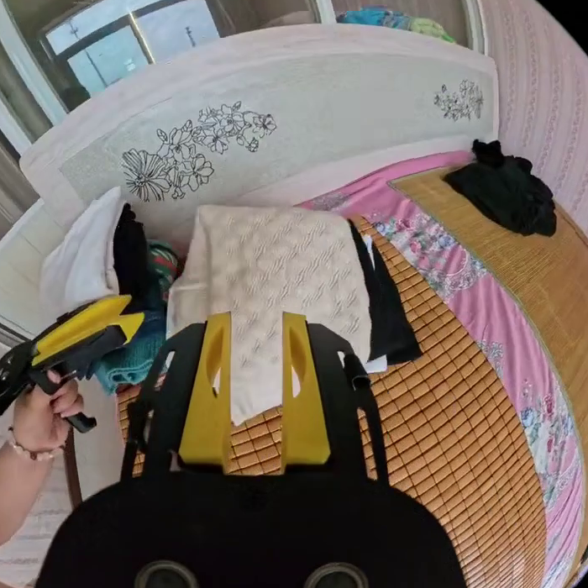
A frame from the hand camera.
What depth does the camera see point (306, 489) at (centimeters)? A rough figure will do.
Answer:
4cm
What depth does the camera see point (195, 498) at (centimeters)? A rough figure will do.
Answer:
4cm
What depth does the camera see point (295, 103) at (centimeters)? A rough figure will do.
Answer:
50cm
